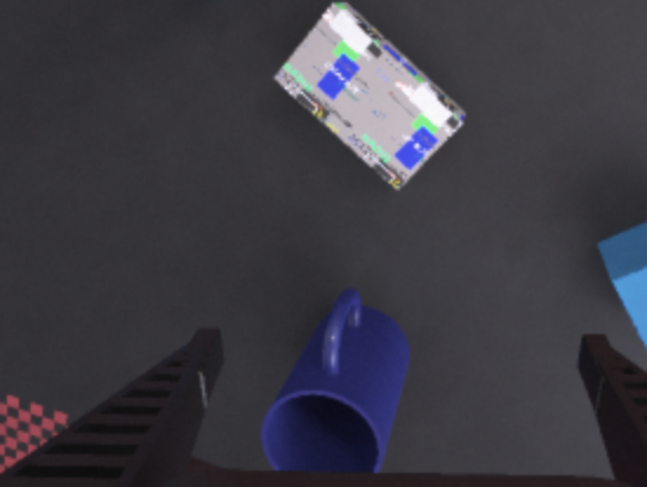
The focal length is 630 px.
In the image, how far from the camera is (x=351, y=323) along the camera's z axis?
1.470 feet

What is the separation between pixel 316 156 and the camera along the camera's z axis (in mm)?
443

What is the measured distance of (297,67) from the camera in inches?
15.19

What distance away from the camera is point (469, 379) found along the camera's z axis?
1.558 feet

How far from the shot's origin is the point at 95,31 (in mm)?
454

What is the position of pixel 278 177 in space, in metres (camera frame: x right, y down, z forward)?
(-0.031, -0.049, 0.457)

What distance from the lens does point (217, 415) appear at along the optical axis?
551 millimetres

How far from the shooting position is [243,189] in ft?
1.53

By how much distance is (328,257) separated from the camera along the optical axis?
0.47 m

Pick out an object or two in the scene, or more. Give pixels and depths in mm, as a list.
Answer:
- box (370, 95): 380 mm
- mug (349, 379): 392 mm

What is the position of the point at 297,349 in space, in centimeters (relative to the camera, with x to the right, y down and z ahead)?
(-1.9, 8.2, 50.6)
